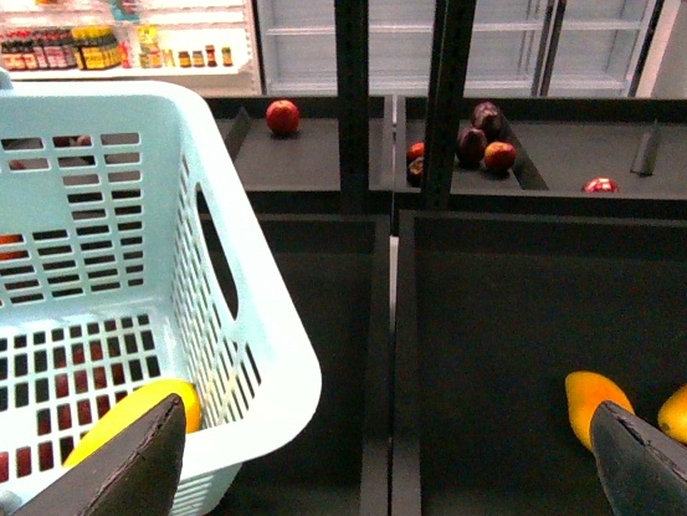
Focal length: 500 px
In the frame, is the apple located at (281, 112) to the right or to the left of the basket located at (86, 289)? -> right
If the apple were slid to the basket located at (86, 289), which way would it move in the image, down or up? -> down
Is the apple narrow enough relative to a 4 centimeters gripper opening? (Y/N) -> N
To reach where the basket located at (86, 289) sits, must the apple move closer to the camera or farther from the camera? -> closer
